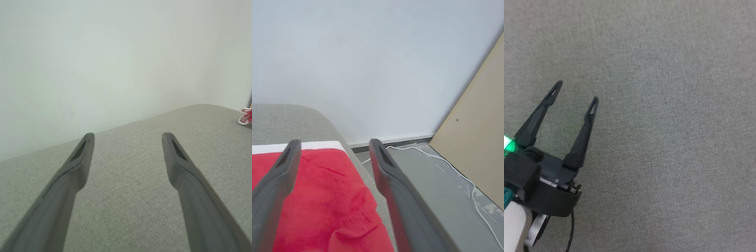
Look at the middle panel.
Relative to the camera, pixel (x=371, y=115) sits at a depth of 72.0 cm.
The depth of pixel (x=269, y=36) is 35.2 cm.
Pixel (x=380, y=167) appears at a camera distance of 8.7 cm.
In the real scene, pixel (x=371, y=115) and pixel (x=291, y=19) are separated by 44.5 cm, point to point.
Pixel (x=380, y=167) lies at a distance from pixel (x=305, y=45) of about 44.3 cm.
